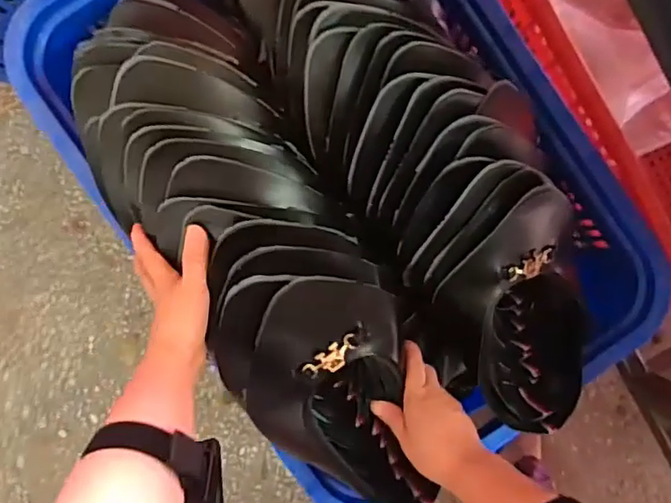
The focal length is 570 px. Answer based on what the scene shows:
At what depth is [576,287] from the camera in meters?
0.550

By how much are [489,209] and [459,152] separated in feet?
0.179

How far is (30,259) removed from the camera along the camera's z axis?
944 mm

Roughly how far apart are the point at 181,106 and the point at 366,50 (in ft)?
0.545

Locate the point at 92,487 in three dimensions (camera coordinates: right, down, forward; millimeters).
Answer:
(-131, 128, 325)

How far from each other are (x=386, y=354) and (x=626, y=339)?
11.63 inches

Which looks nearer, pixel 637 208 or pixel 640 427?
pixel 637 208

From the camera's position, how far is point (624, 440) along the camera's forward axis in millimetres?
943

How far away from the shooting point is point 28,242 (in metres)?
0.941

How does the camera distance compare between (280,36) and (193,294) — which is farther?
(280,36)

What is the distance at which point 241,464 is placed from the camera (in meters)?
0.953

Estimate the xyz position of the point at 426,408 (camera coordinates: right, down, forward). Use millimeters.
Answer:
(76, 129, 471)

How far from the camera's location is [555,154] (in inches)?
24.30

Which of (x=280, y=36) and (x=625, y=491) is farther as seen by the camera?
(x=625, y=491)

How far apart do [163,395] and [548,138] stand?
47.0cm

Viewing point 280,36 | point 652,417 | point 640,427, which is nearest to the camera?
point 280,36

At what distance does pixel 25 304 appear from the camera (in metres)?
0.950

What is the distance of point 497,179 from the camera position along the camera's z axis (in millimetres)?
460

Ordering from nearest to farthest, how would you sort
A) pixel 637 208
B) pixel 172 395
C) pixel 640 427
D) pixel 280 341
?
pixel 172 395 < pixel 280 341 < pixel 637 208 < pixel 640 427

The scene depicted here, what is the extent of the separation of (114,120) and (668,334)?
33.97 inches

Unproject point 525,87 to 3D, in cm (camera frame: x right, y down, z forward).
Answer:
(20.9, -18.0, 60.3)

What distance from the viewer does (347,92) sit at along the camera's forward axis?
47.4 centimetres

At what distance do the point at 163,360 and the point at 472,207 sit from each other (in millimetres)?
267
